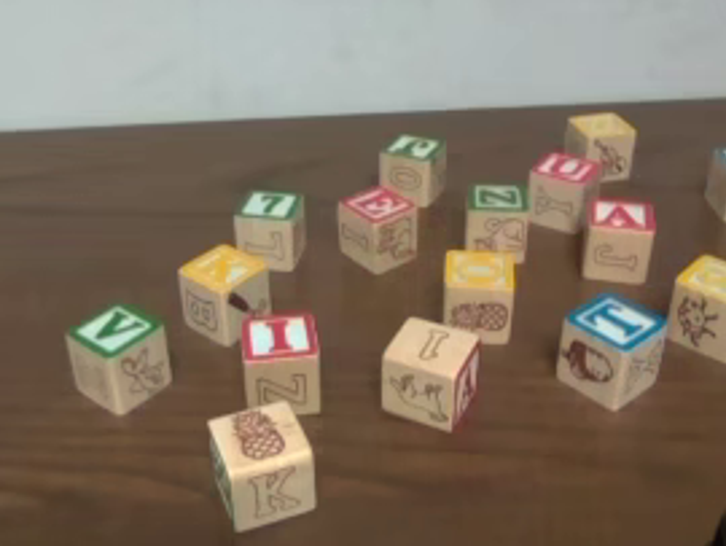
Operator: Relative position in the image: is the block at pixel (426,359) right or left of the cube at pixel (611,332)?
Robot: left
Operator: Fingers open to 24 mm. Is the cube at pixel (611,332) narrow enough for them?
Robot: no
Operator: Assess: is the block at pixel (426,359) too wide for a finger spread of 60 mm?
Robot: no
